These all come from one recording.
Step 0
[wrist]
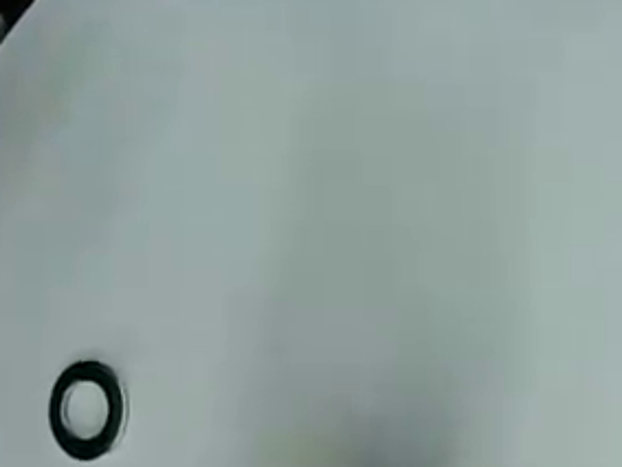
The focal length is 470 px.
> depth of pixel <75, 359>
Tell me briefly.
About 15 centimeters.
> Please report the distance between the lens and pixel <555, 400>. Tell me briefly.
Depth: 13 centimeters.
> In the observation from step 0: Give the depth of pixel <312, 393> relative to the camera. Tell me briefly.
Around 14 centimeters.
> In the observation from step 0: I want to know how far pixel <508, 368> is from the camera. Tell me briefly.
Estimated at 13 centimeters.
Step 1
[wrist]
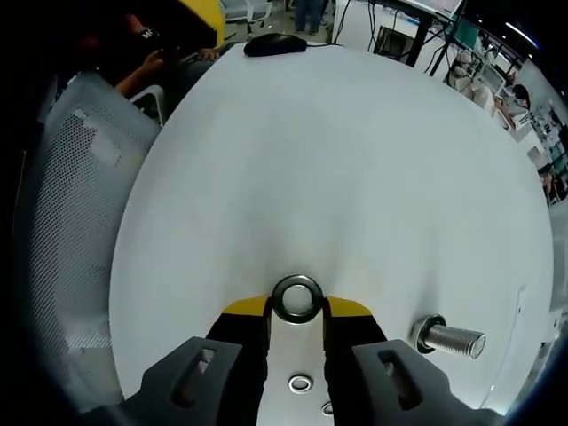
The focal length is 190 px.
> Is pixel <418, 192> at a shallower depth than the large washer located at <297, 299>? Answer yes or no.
no
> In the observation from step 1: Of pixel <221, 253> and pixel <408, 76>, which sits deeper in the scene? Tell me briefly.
Probably pixel <408, 76>.
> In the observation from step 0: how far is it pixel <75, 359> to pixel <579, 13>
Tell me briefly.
roughly 30 centimeters
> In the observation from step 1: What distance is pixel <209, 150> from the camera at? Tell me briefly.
The depth is 16 centimeters.
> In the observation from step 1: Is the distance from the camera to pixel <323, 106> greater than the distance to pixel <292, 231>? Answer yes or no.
yes
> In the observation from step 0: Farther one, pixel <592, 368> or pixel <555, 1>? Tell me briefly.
The farther one is pixel <555, 1>.
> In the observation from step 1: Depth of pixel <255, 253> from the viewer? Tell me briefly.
Maybe 13 centimeters.
